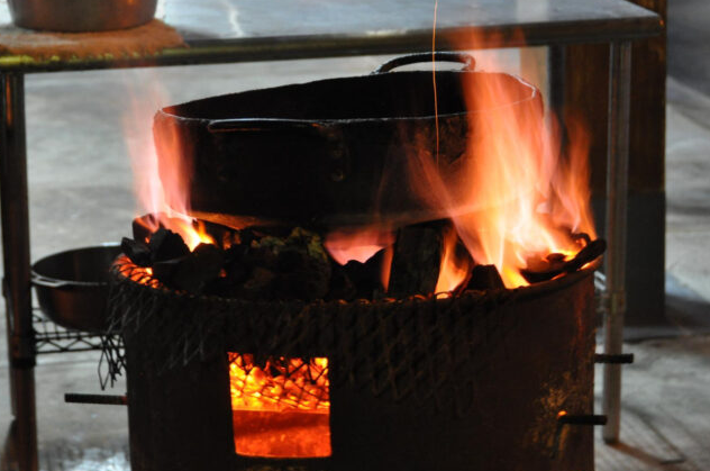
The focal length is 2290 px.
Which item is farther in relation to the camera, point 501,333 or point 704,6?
point 704,6

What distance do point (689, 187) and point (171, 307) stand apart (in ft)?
19.2

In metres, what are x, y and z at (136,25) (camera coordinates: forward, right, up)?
(5.05, -0.48, 0.46)

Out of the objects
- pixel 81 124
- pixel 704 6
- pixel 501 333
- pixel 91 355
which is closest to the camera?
pixel 501 333

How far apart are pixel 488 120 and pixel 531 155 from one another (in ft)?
0.68

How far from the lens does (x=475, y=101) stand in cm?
452

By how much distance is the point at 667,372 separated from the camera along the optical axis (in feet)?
21.2

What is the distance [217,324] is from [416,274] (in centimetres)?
36

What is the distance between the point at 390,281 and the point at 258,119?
0.36 meters

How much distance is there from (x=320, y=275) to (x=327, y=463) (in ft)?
1.07

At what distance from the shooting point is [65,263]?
6281 mm

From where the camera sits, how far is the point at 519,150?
412cm

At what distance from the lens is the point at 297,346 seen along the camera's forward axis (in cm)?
380

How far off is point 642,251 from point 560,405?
2.95 meters

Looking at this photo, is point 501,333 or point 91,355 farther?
point 91,355

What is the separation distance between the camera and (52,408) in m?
6.26

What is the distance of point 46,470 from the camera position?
18.5 feet

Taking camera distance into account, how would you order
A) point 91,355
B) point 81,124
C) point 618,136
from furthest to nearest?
point 81,124, point 91,355, point 618,136

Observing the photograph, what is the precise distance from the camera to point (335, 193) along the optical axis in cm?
397

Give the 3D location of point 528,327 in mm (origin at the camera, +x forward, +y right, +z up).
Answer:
(3945, 299, -159)

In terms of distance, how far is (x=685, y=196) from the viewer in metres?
9.32

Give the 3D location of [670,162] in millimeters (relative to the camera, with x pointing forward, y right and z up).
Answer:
(10124, 1394, 323)

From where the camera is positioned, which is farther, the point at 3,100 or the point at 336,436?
the point at 3,100
